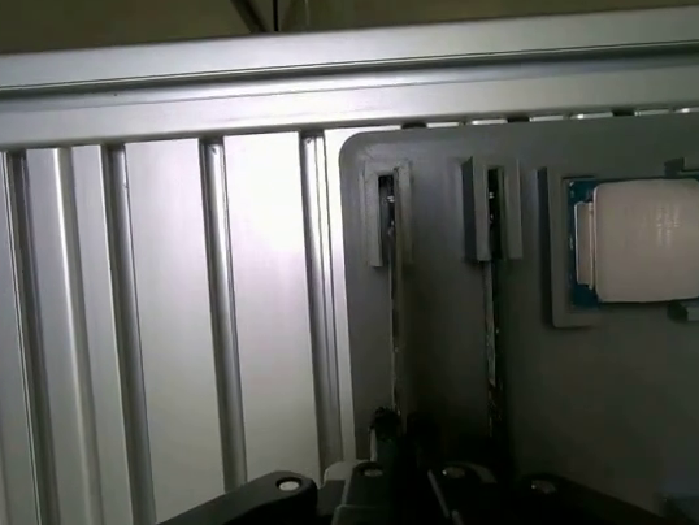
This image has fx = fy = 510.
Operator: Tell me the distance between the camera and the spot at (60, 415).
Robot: 20.7cm.
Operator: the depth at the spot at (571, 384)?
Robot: Estimated at 18.8cm.
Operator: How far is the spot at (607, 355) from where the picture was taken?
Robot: That's 18.8cm.
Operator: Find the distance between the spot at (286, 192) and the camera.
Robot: Roughly 20.1cm from the viewpoint.
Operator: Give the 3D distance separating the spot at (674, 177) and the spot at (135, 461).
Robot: Roughly 23.2cm.
